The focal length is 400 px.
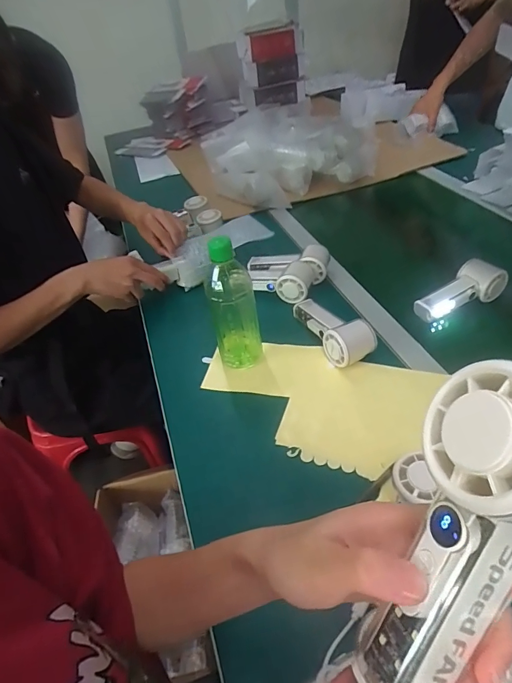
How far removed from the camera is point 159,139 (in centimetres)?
147.6

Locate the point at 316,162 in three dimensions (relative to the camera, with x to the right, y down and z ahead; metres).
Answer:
(0.152, -0.448, 1.012)

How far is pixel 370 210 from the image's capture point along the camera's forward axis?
109.7 cm

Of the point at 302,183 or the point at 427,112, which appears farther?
the point at 427,112

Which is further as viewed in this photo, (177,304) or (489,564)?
(177,304)

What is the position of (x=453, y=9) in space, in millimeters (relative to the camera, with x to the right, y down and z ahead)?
(699, -1174, 1431)

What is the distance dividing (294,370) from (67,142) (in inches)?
40.21

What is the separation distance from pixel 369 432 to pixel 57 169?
0.802 metres

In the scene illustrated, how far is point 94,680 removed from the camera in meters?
0.238

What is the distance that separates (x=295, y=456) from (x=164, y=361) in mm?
265

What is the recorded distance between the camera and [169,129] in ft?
4.743

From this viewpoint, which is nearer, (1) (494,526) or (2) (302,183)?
(1) (494,526)

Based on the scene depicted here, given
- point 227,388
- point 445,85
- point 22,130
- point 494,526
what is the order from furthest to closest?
point 445,85, point 22,130, point 227,388, point 494,526

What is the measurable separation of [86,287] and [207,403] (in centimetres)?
30.2

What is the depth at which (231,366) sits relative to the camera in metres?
0.621

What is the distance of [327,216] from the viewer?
1.077 metres

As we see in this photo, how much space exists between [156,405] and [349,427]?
0.428 m

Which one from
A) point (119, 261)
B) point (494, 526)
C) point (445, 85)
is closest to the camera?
point (494, 526)

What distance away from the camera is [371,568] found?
0.557 ft

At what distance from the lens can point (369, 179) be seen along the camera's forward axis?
42.72 inches

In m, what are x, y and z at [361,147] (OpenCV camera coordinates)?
(0.283, -0.519, 1.085)

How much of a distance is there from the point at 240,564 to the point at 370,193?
1.036 meters

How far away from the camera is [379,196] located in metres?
1.087
